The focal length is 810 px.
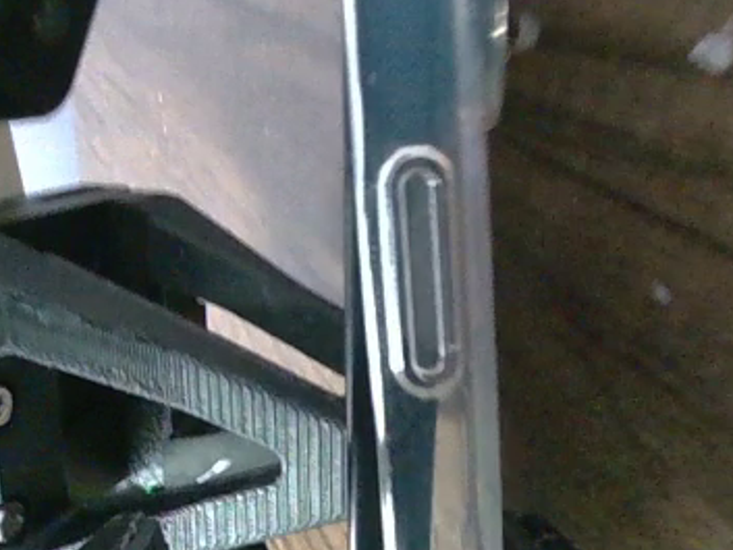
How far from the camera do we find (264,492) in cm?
12.6

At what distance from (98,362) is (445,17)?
0.272 ft

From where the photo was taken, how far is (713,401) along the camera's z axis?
10.1cm

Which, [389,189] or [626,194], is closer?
[389,189]

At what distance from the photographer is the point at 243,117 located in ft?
0.76

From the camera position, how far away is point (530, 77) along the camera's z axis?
12.0 centimetres

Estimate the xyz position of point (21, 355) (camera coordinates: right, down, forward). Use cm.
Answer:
(-5.5, 1.3, 12.5)

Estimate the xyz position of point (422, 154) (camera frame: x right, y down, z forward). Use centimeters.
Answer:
(0.5, -1.0, 6.9)

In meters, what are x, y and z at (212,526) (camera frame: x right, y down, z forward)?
(-0.025, 0.040, 0.129)

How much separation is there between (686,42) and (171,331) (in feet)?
0.27

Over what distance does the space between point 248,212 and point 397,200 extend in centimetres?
17.8

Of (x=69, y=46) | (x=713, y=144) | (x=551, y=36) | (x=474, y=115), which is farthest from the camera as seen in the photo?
(x=69, y=46)

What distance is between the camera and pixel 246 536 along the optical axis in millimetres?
128

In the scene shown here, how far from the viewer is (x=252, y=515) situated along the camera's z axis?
12.7 centimetres

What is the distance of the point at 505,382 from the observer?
0.14 m

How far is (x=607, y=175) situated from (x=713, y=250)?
1.9cm

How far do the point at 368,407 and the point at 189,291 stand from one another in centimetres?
9.9

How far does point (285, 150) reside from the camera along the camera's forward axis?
20.9cm

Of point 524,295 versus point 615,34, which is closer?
point 615,34

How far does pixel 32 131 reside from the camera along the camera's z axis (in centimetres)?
57.8

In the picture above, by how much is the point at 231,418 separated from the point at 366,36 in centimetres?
7.3

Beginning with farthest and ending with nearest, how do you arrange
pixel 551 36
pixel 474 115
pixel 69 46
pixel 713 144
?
pixel 69 46 > pixel 551 36 > pixel 713 144 > pixel 474 115

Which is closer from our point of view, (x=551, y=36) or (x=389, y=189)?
(x=389, y=189)
